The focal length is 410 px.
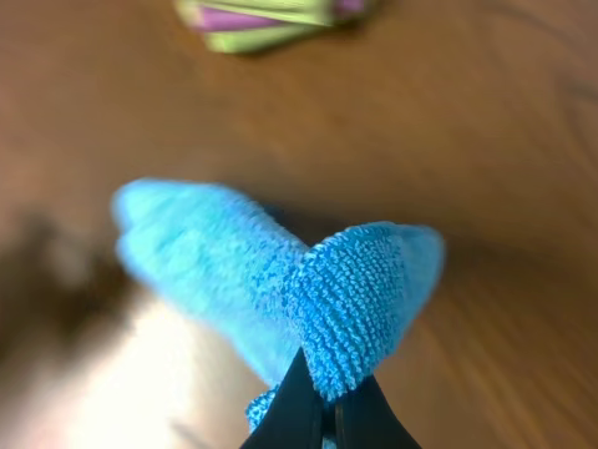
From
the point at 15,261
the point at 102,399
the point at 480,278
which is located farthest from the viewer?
the point at 15,261

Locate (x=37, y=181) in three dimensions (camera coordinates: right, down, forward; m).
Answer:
(-0.251, -0.042, 0.401)

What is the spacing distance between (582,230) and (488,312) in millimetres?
106

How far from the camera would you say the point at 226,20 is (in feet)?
1.169

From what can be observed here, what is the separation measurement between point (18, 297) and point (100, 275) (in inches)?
3.18

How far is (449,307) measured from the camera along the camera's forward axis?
329 millimetres

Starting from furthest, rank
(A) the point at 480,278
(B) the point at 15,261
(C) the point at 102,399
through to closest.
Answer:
(B) the point at 15,261 → (C) the point at 102,399 → (A) the point at 480,278

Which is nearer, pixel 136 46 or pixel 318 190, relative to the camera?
pixel 318 190

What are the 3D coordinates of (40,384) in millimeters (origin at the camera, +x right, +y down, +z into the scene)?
(-226, 140, 364)

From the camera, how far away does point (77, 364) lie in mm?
363

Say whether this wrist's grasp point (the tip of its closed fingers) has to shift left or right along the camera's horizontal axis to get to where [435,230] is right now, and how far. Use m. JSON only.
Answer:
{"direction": "right", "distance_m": 0.113}

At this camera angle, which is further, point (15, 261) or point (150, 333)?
point (15, 261)

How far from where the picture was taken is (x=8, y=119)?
418mm

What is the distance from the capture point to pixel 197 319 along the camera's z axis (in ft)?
1.166

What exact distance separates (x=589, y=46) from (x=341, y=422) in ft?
1.434

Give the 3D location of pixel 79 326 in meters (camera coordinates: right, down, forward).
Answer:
(-0.195, 0.090, 0.369)

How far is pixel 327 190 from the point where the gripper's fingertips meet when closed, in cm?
27.5

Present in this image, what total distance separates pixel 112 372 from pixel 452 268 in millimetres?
305

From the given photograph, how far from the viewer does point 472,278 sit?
33.0 centimetres

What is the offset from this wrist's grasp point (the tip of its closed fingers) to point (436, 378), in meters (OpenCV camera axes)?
(0.107, 0.090, 0.226)

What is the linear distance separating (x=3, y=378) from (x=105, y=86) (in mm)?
285

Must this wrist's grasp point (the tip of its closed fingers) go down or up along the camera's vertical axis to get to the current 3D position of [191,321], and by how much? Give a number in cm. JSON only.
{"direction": "down", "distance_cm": 4.9}

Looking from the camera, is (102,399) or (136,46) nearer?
(102,399)

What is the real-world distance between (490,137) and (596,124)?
0.306 feet

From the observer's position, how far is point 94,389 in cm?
35.7

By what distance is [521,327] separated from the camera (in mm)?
318

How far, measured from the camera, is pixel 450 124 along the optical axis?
0.357 metres
